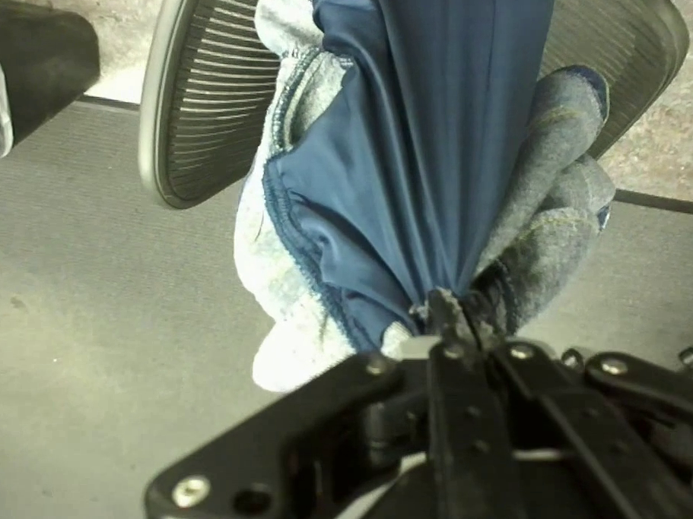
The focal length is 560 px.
Operator: How far does the spot at pixel (x=14, y=339) lie from the point of view of this shot in m?
Robot: 2.05
Operator: How far does the spot at pixel (x=6, y=459) lie from the point of view of this shot in m?
Robot: 2.44
Operator: How far does the spot at pixel (x=42, y=81) lie from the point of view of this shot in m?
Robot: 1.26
Operator: How far does the spot at pixel (x=557, y=384) lie from the point of view of this shot in m?
Robot: 0.11
